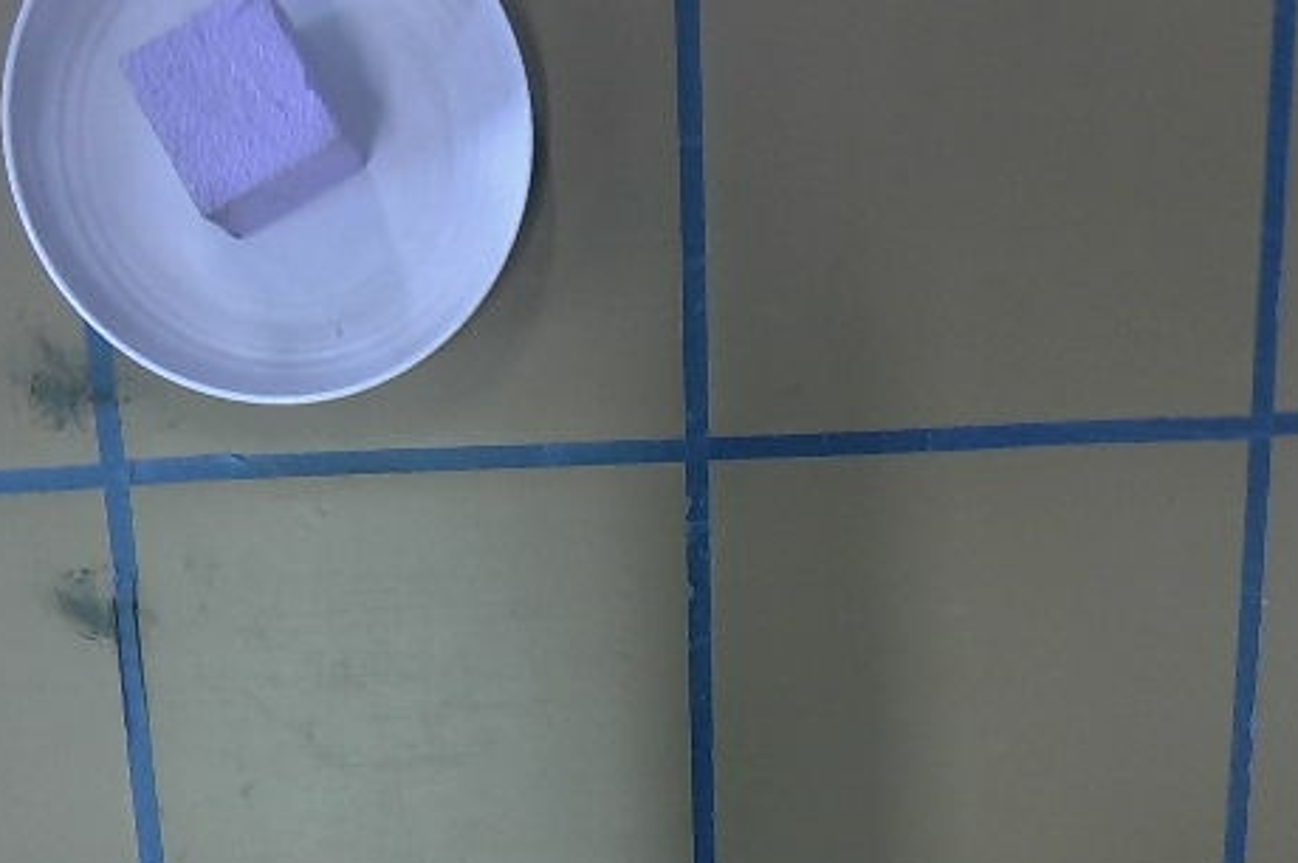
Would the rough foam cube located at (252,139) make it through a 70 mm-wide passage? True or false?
True

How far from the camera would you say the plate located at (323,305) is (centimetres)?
I'd estimate 52.2 cm.

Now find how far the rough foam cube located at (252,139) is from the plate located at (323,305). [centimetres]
Straight line: 8.4 cm.

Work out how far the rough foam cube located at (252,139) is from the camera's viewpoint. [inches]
It's 17.7 in away.

